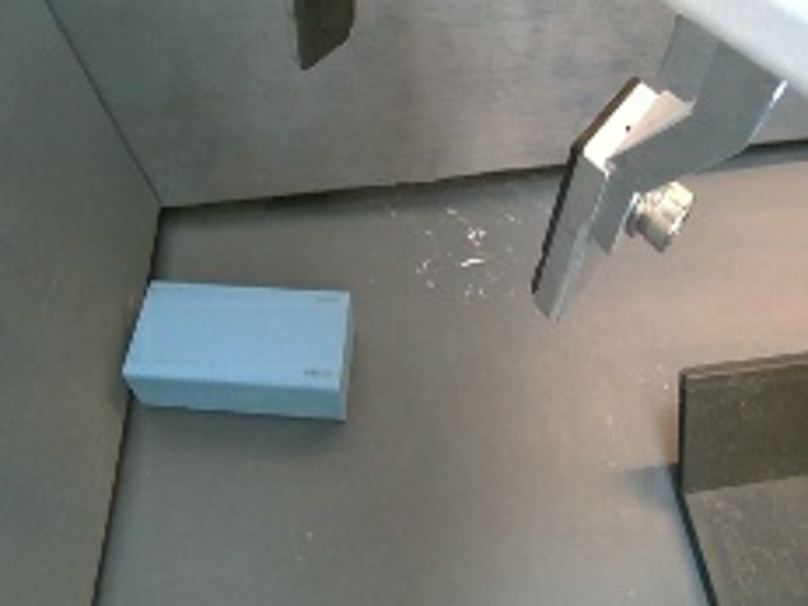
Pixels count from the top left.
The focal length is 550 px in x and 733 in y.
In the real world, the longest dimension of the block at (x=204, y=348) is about 10.0 cm.
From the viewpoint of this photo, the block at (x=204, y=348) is 25.2 cm away.
